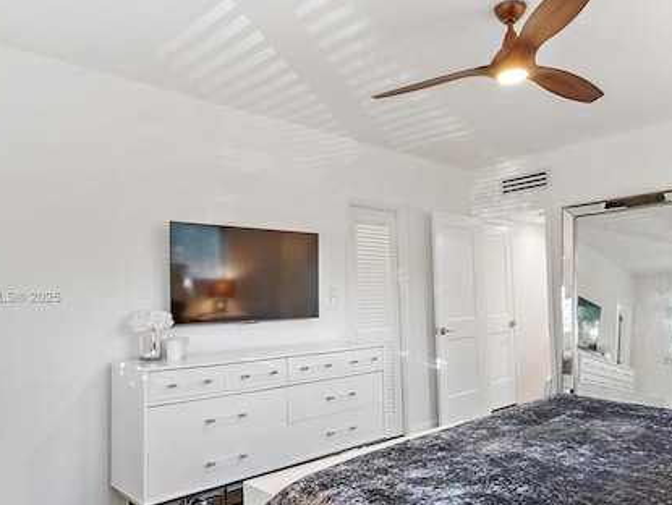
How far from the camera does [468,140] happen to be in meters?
4.31

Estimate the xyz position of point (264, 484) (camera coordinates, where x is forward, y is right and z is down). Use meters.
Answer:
(1.86, -0.26, 0.85)

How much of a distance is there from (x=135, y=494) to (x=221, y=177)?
6.51ft

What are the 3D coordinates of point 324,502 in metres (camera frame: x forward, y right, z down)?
(1.33, -0.03, 0.67)

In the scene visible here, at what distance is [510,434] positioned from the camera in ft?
6.11

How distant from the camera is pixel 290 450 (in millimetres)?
3111

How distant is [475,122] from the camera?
12.8 ft

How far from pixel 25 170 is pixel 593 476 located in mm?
2949

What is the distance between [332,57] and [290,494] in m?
2.25

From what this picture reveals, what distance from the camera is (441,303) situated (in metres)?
4.63

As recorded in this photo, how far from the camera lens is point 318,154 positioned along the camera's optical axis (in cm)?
411

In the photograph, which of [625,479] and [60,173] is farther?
[60,173]

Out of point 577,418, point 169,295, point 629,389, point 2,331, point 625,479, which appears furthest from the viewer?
point 629,389

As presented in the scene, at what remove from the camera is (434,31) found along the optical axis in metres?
2.59

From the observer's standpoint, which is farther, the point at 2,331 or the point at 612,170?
the point at 612,170

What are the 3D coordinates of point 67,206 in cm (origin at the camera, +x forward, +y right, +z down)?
(295, -144, -24)

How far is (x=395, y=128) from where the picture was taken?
403 centimetres

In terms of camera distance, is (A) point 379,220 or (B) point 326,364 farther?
(A) point 379,220

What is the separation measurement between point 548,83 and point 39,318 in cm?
280

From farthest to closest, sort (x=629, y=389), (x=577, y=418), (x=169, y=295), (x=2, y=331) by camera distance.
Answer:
(x=629, y=389)
(x=169, y=295)
(x=2, y=331)
(x=577, y=418)

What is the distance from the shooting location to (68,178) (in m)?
2.98

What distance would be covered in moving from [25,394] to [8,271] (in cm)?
63

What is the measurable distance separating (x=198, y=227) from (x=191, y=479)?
1.47 meters
